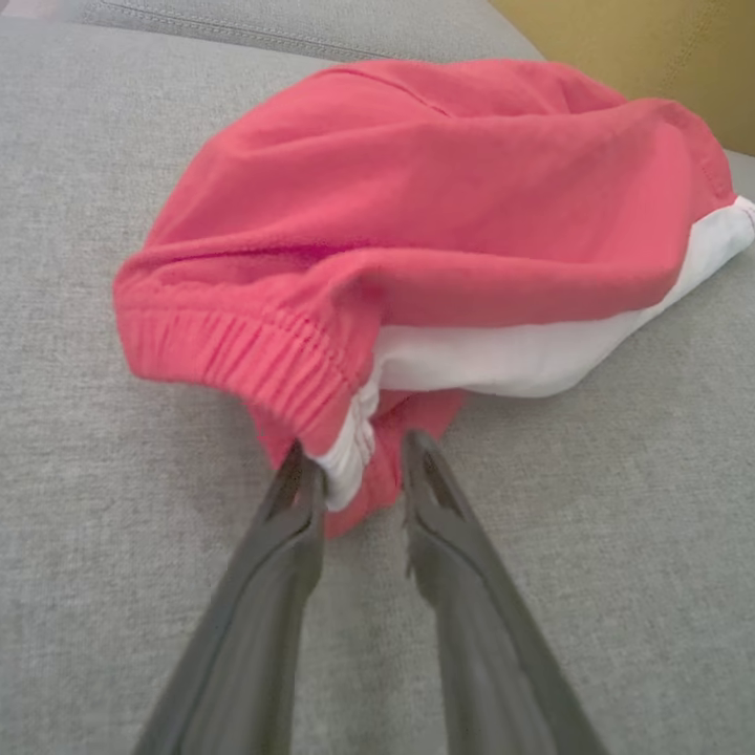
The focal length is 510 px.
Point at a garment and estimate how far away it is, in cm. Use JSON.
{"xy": [446, 211], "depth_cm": 13.0}
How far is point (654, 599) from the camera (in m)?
0.139
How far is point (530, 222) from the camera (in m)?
0.151
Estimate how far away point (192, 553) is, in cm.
11.5
